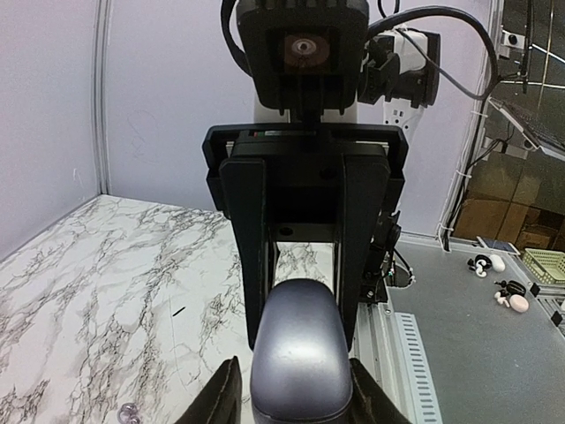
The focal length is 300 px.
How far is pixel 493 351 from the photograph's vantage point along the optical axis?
0.40 metres

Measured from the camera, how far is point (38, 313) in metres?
0.35

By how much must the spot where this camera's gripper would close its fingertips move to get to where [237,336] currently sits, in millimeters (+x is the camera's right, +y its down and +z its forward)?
(-73, 118, 309)

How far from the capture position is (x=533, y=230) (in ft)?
7.87

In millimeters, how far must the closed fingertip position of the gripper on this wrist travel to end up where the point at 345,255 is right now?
48

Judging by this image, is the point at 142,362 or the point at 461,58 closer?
the point at 142,362

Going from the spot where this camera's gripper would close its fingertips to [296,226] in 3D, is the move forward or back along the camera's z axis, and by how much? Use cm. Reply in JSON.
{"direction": "forward", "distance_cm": 6.7}

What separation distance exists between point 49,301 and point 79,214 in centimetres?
34.5

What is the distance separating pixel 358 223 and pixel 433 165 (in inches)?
26.64

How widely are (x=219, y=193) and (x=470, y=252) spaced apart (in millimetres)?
786

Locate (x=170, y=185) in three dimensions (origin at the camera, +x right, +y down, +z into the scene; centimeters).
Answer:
(-33.2, -9.1, 79.9)

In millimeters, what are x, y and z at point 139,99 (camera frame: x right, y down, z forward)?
(-409, -325, 705)

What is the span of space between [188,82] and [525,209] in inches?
121.69

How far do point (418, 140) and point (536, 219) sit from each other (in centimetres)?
281.2

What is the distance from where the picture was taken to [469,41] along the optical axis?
1.771 feet

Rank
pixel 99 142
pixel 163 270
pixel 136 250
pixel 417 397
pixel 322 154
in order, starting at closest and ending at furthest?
pixel 322 154 → pixel 417 397 → pixel 163 270 → pixel 136 250 → pixel 99 142

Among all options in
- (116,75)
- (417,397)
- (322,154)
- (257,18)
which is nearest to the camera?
(257,18)

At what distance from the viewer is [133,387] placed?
0.29 m

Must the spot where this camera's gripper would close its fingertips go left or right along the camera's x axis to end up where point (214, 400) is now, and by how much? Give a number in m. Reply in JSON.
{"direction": "left", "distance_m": 0.020}

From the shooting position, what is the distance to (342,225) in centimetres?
11.5

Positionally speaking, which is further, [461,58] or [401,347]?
[461,58]

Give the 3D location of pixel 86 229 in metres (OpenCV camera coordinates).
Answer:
(-0.478, 0.027, 0.595)

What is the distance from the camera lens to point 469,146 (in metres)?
0.63

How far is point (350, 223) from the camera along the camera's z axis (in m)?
0.11

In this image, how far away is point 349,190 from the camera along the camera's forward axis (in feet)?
0.38

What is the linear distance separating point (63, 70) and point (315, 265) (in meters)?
0.78
